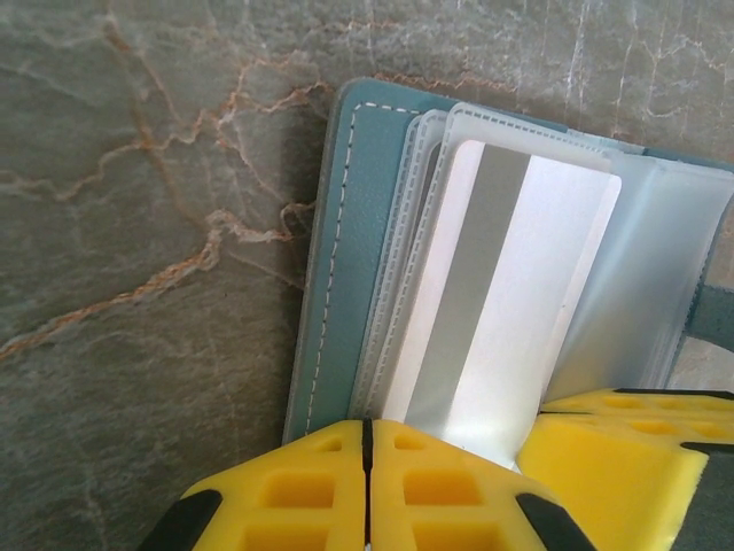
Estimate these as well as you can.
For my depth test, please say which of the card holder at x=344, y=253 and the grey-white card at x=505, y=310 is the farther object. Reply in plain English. the grey-white card
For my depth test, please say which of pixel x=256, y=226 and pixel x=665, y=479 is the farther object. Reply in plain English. pixel x=665, y=479
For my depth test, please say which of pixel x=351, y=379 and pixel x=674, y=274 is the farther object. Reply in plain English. pixel x=674, y=274
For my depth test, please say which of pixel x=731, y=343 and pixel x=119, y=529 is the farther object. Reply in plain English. pixel x=731, y=343
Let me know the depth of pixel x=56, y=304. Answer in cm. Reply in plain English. About 6.2 cm.
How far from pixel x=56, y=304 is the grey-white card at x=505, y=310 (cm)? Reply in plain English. Approximately 8.3 cm.
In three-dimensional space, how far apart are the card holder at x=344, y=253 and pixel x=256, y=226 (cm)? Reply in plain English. About 1.5 cm apart.
